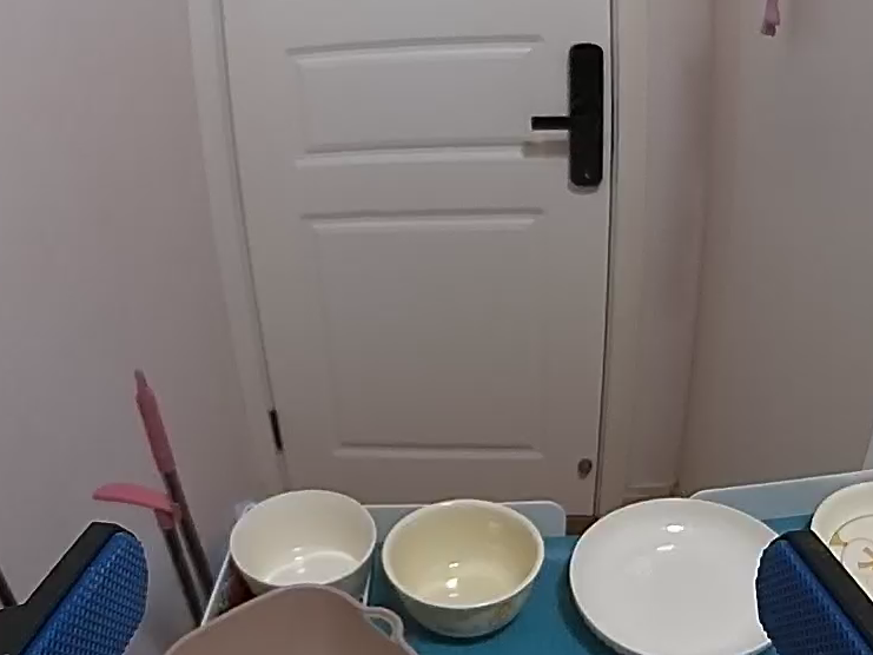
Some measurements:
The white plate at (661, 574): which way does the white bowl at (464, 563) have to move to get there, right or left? Right.
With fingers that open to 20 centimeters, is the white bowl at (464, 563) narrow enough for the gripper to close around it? Yes.
